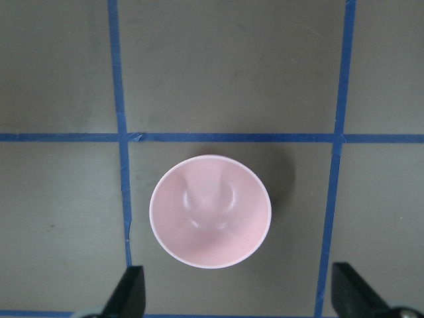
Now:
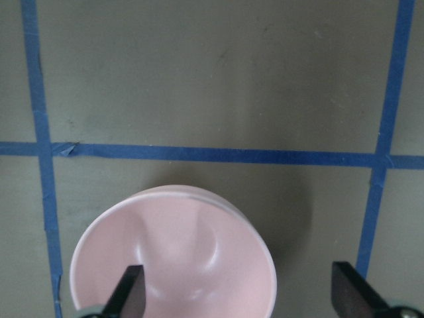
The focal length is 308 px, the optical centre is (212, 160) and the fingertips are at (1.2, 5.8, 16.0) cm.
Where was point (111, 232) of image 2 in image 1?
[169, 187]
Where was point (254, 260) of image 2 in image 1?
[258, 200]
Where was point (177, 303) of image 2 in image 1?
[209, 231]
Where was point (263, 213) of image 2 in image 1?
[263, 175]
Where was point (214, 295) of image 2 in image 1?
[233, 225]
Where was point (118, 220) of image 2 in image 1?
[173, 179]
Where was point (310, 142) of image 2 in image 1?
[291, 127]
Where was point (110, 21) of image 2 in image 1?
[166, 56]
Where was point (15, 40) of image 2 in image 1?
[107, 69]
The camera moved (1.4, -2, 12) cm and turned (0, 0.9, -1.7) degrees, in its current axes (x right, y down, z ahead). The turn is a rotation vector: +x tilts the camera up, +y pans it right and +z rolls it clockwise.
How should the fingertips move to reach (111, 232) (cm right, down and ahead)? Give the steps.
Match in image 1: (169, 187)
Lens distortion: small
Without the rotation = (169, 187) rotated by (0, -0.9, 1.7) degrees = (163, 186)
Disparity in x = 163 - 111 = 52 px
Pixels from centre = 163 - 212 = -49 px
Depth = (focal length × move right - pixels from centre × move ahead) / disparity = (308 × 1.4 - (-49) × 12) / 52 = (431.2 - (-588)) / 52 = 1019.2 / 52 = 19.6 cm
Right of the camera = (x - centre x) × depth / focal length = (111 - 212) × 19.6 / 308 = -6.4 cm
Down from the camera = (y - centre y) × depth / focal length = (232 - 160) × 19.6 / 308 = 4.6 cm
From the fingertips = (right, down, depth) - fingertips = (-6.4, 4.6, 19.6) - (1.2, 5.8, 16.0) = (-7.6, -1.2, 3.6) cm
Is that point where the fingertips would close? no
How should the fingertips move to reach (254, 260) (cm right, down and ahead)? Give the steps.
Match in image 1: (258, 200)
Lens distortion: small
Without the rotation = (258, 200) rotated by (0, -0.9, 1.7) degrees = (252, 201)
Disparity in y = 201 - 260 = -59 px
Pixels from centre = 201 - 160 = 41 px
Depth = (focal length × move down - pixels from centre × move ahead) / disparity = (308 × (-2) - 41 × 12) / (-59) = (-616 - 492) / (-59) = -1108 / (-59) = 18.8 cm
Right of the camera = (x - centre x) × depth / focal length = (254 - 212) × 18.8 / 308 = 2.6 cm
Down from the camera = (y - centre y) × depth / focal length = (260 - 160) × 18.8 / 308 = 6.1 cm
From the fingertips = (right, down, depth) - fingertips = (2.6, 6.1, 18.8) - (1.2, 5.8, 16.0) = (1.4, 0.3, 2.8) cm
Is that point where the fingertips would close? no
